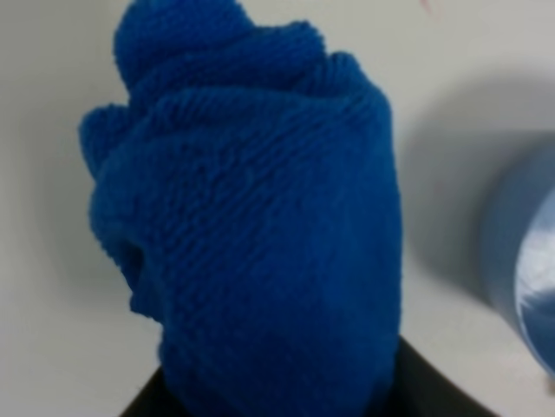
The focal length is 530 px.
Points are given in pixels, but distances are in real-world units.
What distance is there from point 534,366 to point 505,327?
0.084 ft

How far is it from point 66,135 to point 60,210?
0.035 metres

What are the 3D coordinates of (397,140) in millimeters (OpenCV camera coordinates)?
(58, -31, 251)

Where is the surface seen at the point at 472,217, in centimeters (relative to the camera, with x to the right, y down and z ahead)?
(9.4, 0.6, 25.6)

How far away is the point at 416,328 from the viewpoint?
0.262m

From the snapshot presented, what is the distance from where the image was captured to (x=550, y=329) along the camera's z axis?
0.838ft

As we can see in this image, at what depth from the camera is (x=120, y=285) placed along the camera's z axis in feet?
0.841

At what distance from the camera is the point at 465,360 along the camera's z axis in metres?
0.265

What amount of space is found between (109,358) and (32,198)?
85 mm

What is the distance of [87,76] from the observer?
24.4cm

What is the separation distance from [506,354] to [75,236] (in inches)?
8.62

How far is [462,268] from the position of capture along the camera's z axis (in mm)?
259

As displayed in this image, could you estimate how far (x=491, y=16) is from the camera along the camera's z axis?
0.244m

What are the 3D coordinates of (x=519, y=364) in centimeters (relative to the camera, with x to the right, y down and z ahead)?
(12.2, 7.9, 26.6)

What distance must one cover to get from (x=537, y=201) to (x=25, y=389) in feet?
0.828

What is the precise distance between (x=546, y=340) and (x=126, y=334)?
0.201m

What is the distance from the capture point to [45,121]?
0.246m

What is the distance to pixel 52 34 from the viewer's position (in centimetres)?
24.2
